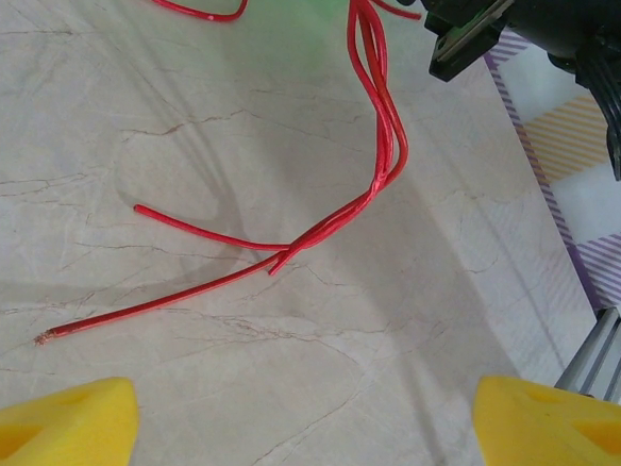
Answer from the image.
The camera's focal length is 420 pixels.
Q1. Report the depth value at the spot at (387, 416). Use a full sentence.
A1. The distance from the camera to the spot at (387, 416) comes out to 213mm.

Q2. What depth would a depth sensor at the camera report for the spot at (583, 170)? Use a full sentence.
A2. The camera is separated from the spot at (583, 170) by 533mm.

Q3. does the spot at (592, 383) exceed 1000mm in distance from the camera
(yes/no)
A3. No

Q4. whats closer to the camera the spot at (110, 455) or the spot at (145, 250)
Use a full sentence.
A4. Of the spot at (110, 455) and the spot at (145, 250), the camera is closer to the spot at (110, 455).

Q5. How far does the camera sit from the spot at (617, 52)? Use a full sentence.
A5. Along the camera's viewing axis, the spot at (617, 52) is 157mm out.

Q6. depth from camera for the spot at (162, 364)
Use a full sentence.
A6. From where the picture was taken, the spot at (162, 364) is about 149mm away.

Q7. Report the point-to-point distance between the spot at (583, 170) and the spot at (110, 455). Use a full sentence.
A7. A straight line from the spot at (583, 170) to the spot at (110, 455) would be 607mm long.

